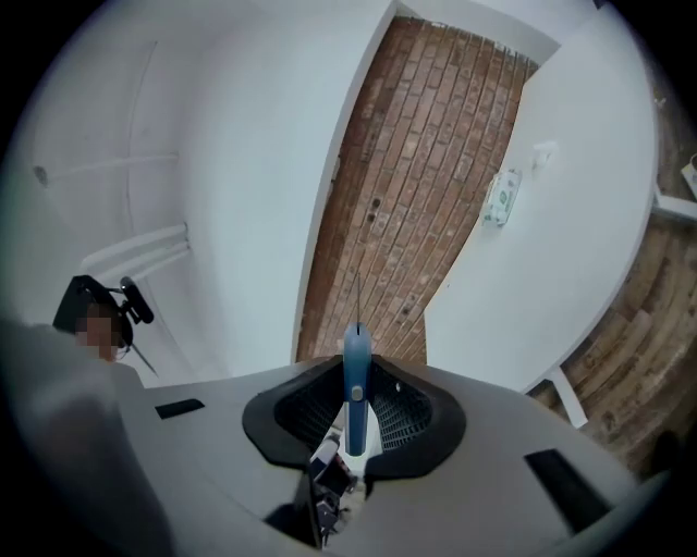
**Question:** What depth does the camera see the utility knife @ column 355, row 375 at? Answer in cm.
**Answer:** 10.3 cm

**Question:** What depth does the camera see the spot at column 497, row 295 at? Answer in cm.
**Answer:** 32.0 cm

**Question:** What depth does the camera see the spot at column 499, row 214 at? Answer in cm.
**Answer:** 35.8 cm

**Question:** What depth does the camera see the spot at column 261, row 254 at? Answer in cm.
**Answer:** 85.0 cm

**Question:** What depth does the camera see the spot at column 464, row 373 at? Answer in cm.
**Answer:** 30.9 cm

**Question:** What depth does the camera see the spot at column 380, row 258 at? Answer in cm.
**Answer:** 78.6 cm

